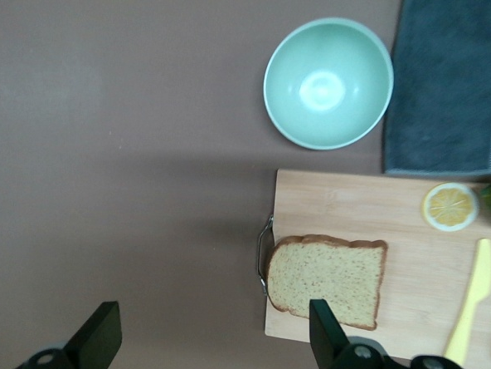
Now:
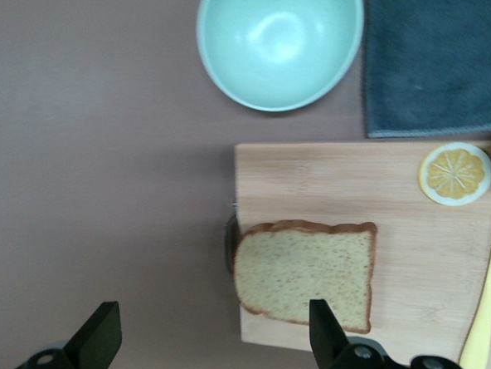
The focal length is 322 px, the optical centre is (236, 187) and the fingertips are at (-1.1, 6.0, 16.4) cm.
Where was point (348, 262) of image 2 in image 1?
[363, 271]
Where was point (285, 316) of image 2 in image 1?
[307, 313]
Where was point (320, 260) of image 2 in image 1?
[341, 268]
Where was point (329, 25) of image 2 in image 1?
[365, 90]
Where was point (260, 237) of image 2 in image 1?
[293, 247]
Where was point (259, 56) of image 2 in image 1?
[303, 103]
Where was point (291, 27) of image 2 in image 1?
[332, 86]
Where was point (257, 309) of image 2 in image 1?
[284, 307]
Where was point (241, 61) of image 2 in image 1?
[289, 105]
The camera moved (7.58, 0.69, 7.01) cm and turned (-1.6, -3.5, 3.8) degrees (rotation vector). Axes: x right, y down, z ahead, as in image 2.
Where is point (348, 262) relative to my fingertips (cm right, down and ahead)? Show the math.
Same point in image 1: (363, 271)
Lens distortion: small
Without the rotation = (363, 271) rotated by (1.6, 3.5, -3.8) degrees = (391, 254)
Disparity in x = 391 - 348 = 43 px
Pixels from centre = 391 - 236 = 155 px
Depth = (focal length · move right - pixels from centre · move ahead) / disparity = (322 · 7.58 - 155 · 7.01) / 43 = (2440.76 - 1086.55) / 43 = 1354.21 / 43 = 31.5 cm
Right of the camera = (x - centre x) · depth / focal length = (348 - 236) · 31.5 / 322 = 11.0 cm
Down from the camera = (y - centre y) · depth / focal length = (262 - 187) · 31.5 / 322 = 7.3 cm
From the fingertips = (right, down, depth) - fingertips = (11.0, 7.3, 31.5) - (-1.1, 6.0, 16.4) = (12.1, 1.3, 15.1) cm
Between the fingers? no
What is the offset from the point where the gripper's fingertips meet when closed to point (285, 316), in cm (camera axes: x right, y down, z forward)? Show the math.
Same point in image 1: (307, 313)
Lens distortion: small
Without the rotation = (307, 313) rotated by (1.6, 3.5, -3.8) degrees = (335, 299)
Disparity in x = 335 - 285 = 50 px
Pixels from centre = 335 - 236 = 99 px
Depth = (focal length · move right - pixels from centre · move ahead) / disparity = (322 · 7.58 - 99 · 7.01) / 50 = (2440.76 - 693.99) / 50 = 1746.77 / 50 = 34.9 cm
Right of the camera = (x - centre x) · depth / focal length = (285 - 236) · 34.9 / 322 = 5.3 cm
Down from the camera = (y - centre y) · depth / focal length = (316 - 187) · 34.9 / 322 = 14.0 cm
From the fingertips = (right, down, depth) - fingertips = (5.3, 14.0, 34.9) - (-1.1, 6.0, 16.4) = (6.4, 8.0, 18.5) cm
Between the fingers? no
